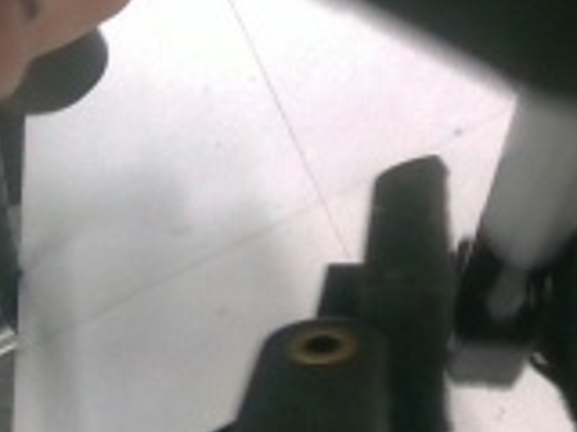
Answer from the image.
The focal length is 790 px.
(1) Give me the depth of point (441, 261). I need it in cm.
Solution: 8.2 centimetres.
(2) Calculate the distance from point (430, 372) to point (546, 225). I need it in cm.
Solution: Close to 1.9 centimetres.
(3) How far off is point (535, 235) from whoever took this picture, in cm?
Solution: About 7.8 centimetres.
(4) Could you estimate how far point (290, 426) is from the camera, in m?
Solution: I'd say 0.063 metres.
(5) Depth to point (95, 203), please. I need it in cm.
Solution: 30.8 centimetres, roughly.
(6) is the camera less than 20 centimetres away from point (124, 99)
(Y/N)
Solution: N
